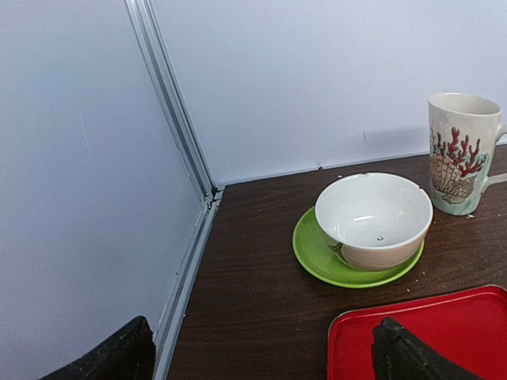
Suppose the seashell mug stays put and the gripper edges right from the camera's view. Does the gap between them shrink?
yes
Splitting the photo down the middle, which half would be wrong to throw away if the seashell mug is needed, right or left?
right
